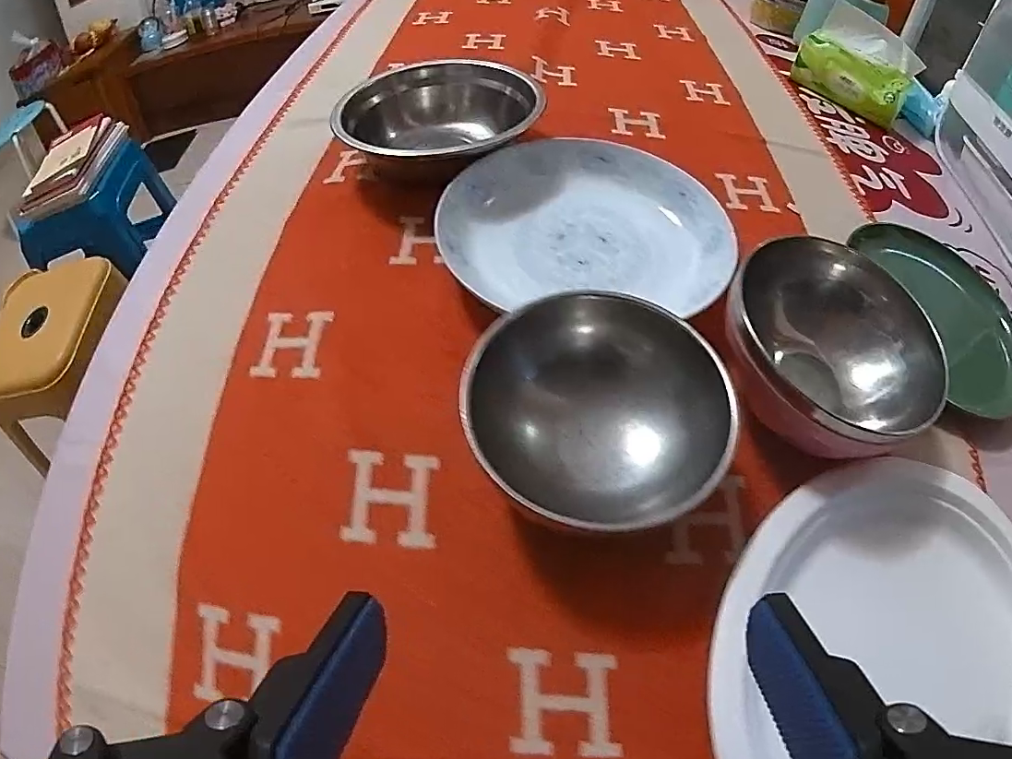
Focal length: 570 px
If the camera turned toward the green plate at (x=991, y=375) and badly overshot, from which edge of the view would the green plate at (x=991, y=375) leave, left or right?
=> Left.
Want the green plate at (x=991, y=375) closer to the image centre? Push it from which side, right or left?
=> Right.
